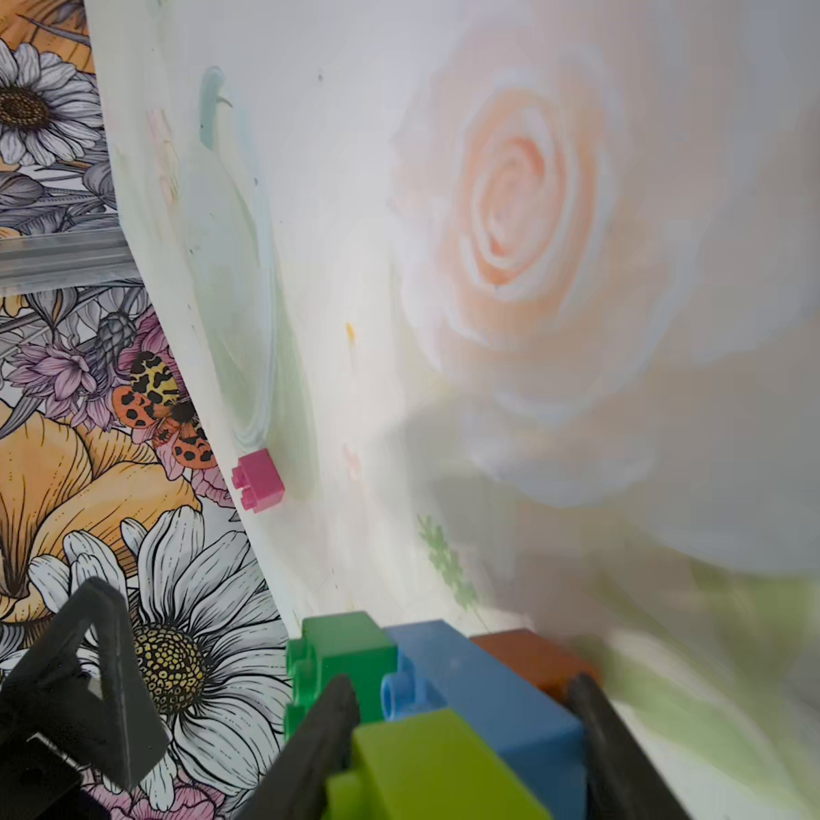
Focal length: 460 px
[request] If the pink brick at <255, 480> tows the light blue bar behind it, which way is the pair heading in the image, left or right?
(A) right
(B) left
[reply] B
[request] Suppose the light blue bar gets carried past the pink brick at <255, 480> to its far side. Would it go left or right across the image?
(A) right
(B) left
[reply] B
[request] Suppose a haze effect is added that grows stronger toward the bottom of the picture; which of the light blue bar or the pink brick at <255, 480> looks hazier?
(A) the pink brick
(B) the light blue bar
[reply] B
